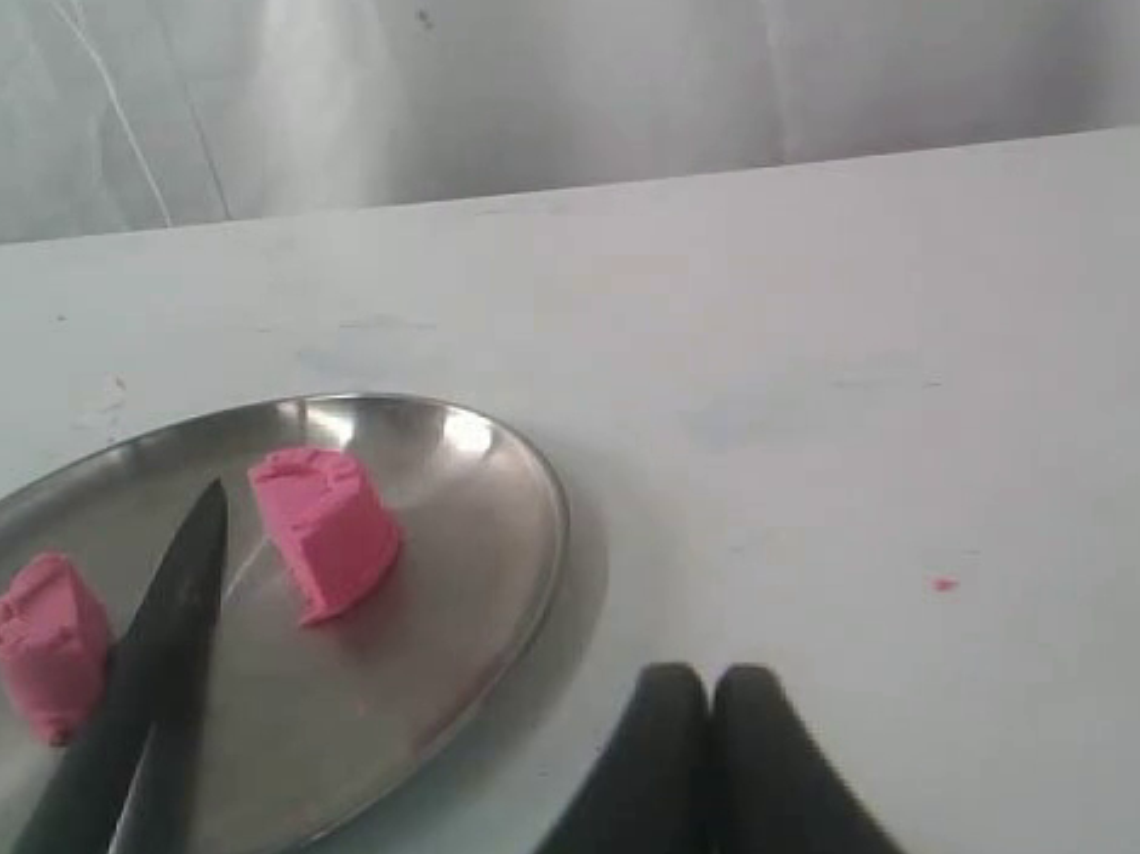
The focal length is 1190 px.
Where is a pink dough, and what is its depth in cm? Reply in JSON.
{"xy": [331, 525], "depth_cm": 39.5}
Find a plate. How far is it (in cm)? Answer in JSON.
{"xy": [318, 716], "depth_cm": 36.1}
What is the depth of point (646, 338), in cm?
55.1
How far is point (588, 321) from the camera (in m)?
0.574
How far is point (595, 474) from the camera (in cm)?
46.2
